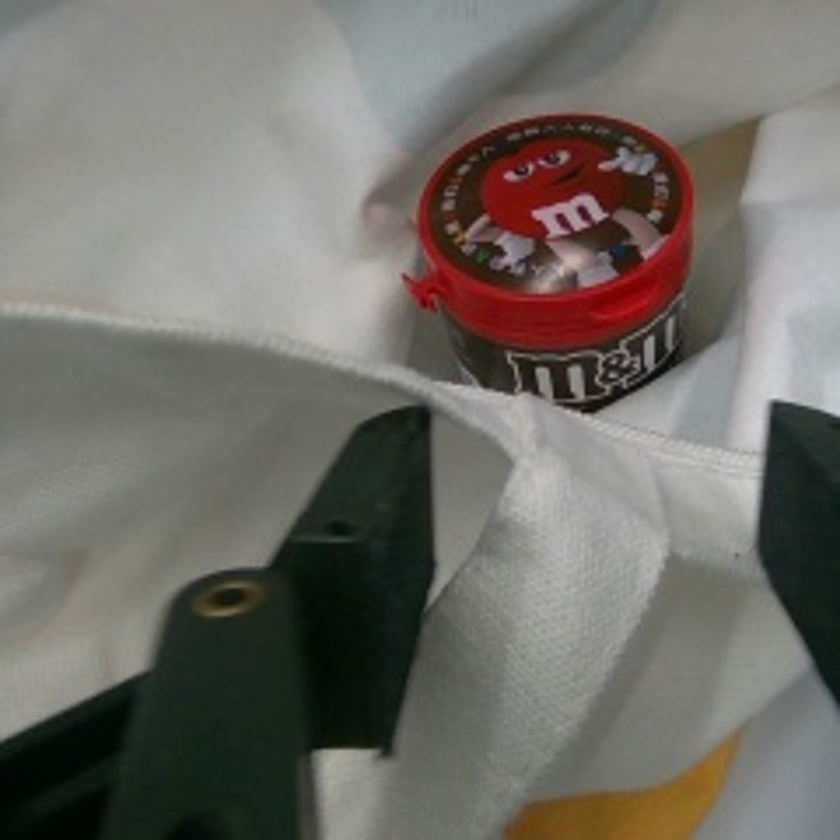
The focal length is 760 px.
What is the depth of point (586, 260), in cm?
16.2
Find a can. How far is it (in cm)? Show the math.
Location: (558, 201)
Edge pixels: (425, 246), (686, 272)
Span in pixels = √((686 − 425)² + (272 − 246)²) = 262 px
Actual span ≈ 5.9 cm
Distance = focal length × actual span ÷ span in pixels = 760 × 5.9 ÷ 262 = 17.1 cm
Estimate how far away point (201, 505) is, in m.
0.135
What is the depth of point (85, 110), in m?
0.167
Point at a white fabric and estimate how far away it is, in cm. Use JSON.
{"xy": [113, 176], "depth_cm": 17.6}
